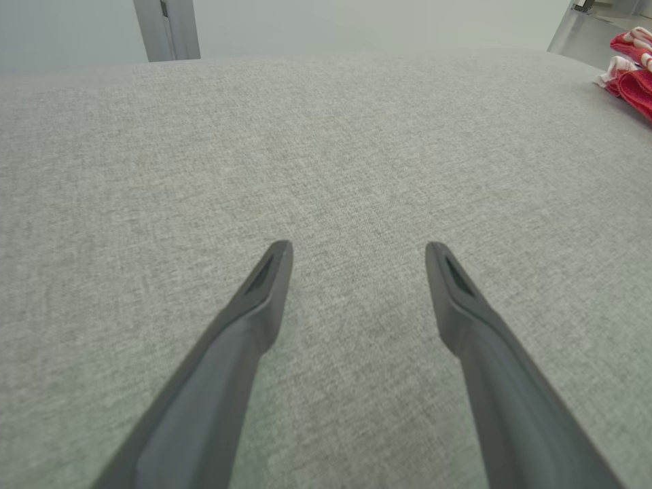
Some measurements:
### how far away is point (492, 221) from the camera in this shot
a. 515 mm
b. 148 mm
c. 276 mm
b.

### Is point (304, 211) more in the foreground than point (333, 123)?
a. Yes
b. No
a.

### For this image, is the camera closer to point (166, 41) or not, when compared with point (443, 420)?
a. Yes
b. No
b.

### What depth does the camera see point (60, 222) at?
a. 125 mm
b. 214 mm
a.

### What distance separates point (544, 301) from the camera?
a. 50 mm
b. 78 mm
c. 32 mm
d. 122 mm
d.

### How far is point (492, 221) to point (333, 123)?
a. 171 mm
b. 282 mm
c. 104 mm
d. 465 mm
c.

